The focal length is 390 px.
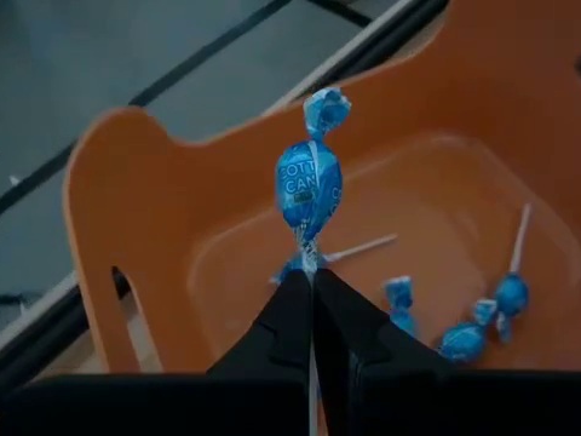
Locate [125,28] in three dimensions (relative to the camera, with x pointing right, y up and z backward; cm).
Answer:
(-72.5, 83.1, -167.0)

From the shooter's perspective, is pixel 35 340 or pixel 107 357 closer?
pixel 107 357

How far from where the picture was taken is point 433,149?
0.988 feet

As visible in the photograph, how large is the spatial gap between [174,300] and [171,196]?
6.3 centimetres

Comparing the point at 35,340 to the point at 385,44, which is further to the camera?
the point at 385,44

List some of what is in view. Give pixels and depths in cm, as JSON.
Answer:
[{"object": "blue-wrapped lollipop", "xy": [309, 182], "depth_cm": 10.3}, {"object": "orange plastic bin", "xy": [167, 182], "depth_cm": 22.2}]

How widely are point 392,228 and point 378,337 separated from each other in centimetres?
21.1

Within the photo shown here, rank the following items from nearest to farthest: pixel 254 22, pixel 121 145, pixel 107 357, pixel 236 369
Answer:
1. pixel 236 369
2. pixel 107 357
3. pixel 121 145
4. pixel 254 22

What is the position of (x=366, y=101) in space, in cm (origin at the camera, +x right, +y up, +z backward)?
(4.7, 7.4, -25.1)

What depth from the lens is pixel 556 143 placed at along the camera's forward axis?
24.9 cm

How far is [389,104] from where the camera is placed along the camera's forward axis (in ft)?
0.867

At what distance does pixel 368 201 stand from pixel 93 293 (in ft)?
0.641

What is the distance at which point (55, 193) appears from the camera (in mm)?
1272

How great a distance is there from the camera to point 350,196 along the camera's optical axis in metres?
0.284

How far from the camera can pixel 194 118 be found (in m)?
1.412

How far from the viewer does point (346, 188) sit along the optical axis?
28.7 centimetres

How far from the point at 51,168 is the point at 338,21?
1265mm

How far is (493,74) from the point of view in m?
0.251
